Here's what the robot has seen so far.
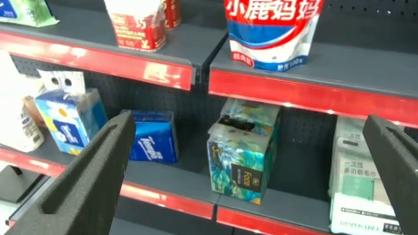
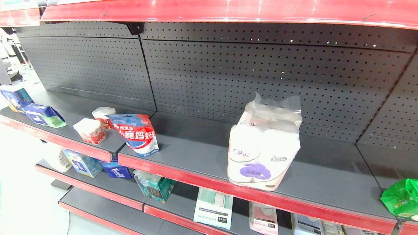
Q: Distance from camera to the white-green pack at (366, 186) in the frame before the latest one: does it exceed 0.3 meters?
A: Yep
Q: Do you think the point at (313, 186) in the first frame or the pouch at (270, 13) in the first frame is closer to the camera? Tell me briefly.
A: Looks like the pouch at (270, 13) in the first frame.
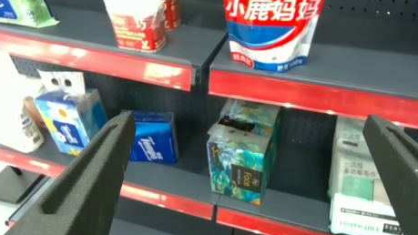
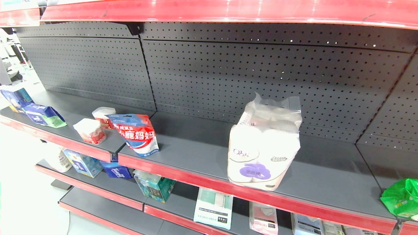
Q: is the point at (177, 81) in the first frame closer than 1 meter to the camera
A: Yep
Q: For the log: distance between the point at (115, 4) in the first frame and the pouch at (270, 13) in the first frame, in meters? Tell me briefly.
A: My estimate is 0.240 meters.
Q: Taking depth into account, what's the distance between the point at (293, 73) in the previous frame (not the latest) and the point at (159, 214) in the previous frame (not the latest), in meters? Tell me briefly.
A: About 0.803 meters apart.
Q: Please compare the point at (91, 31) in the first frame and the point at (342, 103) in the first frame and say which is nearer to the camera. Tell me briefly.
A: Going with the point at (342, 103) in the first frame.
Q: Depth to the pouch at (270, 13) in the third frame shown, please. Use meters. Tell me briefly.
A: It's about 0.426 meters away.
